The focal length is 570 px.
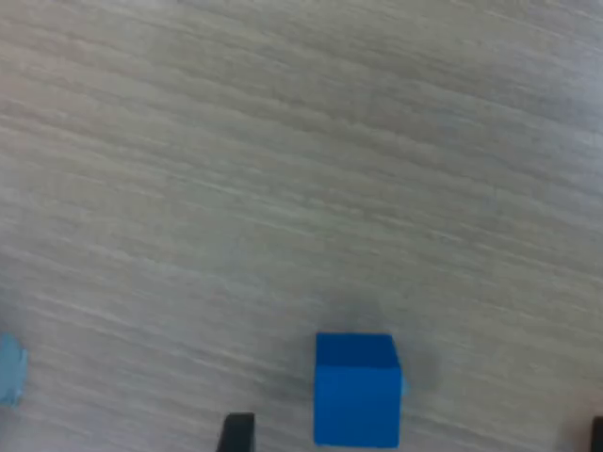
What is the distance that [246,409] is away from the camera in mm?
199

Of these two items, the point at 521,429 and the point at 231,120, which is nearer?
the point at 231,120

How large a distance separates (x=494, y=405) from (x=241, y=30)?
0.146 meters

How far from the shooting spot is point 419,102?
174mm

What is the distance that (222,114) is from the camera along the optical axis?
17.7 cm

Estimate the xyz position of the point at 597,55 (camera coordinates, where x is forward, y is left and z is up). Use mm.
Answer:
(170, -87, 51)

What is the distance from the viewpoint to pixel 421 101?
0.174 m

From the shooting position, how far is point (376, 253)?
0.608 ft

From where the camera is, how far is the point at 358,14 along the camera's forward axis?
0.169m

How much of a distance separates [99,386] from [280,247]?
79 millimetres

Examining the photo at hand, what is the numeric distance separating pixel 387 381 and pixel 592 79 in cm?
10.7

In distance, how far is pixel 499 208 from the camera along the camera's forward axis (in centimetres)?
18.1

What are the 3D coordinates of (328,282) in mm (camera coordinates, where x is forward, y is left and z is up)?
(188, -9, -18)

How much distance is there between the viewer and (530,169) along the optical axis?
7.01 inches

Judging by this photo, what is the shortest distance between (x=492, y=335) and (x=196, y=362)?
0.324 ft

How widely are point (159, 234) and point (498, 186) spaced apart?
0.108 metres

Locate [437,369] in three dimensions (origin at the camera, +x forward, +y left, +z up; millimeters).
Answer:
(194, -46, -47)

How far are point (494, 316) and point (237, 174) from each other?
95mm

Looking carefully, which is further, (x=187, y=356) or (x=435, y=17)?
(x=187, y=356)

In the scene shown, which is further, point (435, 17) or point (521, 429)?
point (521, 429)

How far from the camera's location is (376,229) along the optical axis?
7.22 inches
